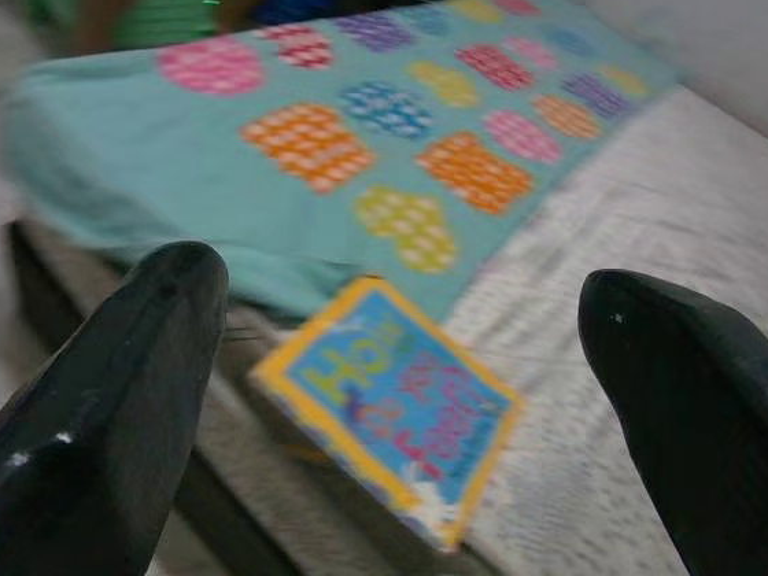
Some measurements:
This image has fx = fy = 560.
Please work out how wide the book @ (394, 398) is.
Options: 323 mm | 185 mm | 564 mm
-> 185 mm
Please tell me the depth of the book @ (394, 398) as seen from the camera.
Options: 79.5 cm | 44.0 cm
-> 44.0 cm
